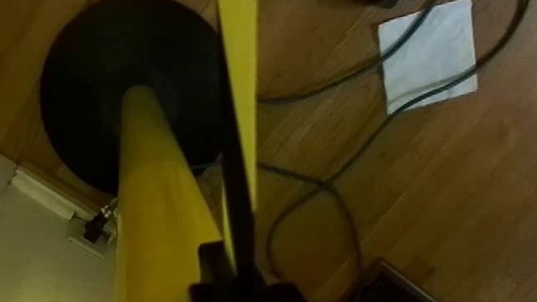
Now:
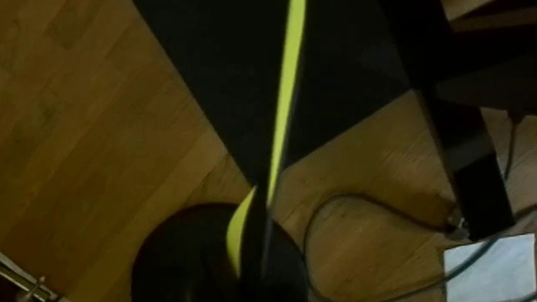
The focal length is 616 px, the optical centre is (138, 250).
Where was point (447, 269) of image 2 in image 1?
[382, 48]
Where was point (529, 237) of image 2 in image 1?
[466, 1]
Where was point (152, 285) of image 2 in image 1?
[64, 104]
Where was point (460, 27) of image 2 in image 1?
out of view
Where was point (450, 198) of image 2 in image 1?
out of view
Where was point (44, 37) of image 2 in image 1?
out of view
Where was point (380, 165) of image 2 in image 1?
out of view
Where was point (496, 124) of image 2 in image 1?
out of view
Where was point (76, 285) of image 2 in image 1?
out of view
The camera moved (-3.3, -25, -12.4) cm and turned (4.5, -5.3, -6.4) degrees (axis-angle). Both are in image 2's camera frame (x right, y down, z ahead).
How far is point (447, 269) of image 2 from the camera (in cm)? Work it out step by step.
Same point in image 1: (382, 48)
Lens distortion: small
Corrected for the turn = (382, 48) rotated by (-4.5, 5.3, 6.4) degrees = (464, 125)
Disparity in y = 125 - 269 = -144 px
Pixels from centre = 125 - 250 = -125 px
Depth = (focal length * move down - pixels from centre * move ahead) / disparity = (616 * (-25) - (-125) * (-12.4)) / (-144) = (-15400 - 1550) / (-144) = -16950 / (-144) = 117.7 cm
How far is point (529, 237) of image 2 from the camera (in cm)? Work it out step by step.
Same point in image 1: (466, 1)
Lens distortion: small
Corrected for the turn = (466, 1) rotated by (-4.5, 5.3, 6.4) degrees = (557, 85)
Disparity in y = 85 - 237 = -152 px
Pixels from centre = 85 - 250 = -165 px
Depth = (focal length * move down - pixels from centre * move ahead) / disparity = (616 * (-25) - (-165) * (-12.4)) / (-152) = (-15400 - 2046) / (-152) = -17446 / (-152) = 114.8 cm
